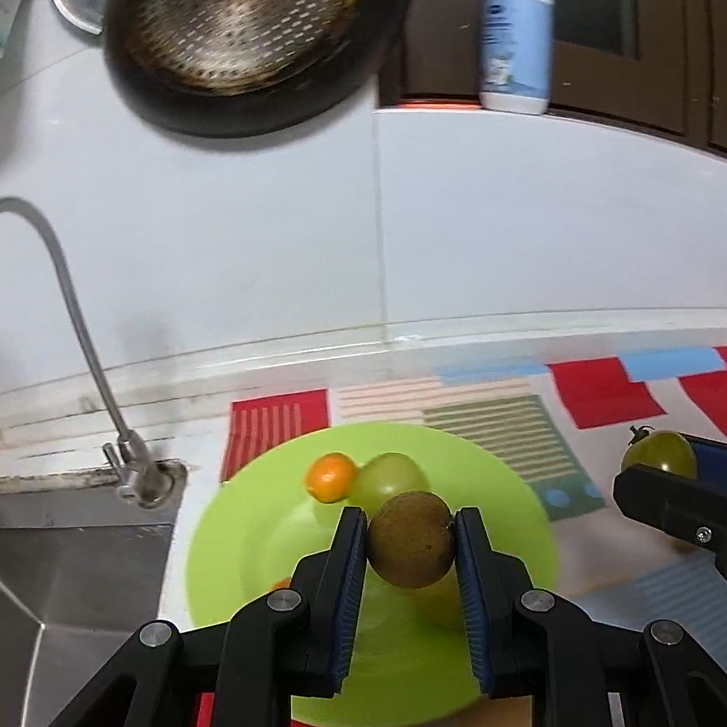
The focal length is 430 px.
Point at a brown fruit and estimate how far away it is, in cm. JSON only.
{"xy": [408, 533], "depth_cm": 10.9}
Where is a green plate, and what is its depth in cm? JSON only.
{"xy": [408, 676], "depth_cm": 18.3}
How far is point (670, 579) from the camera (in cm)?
22.4
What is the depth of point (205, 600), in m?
0.207
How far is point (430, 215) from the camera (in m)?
0.325
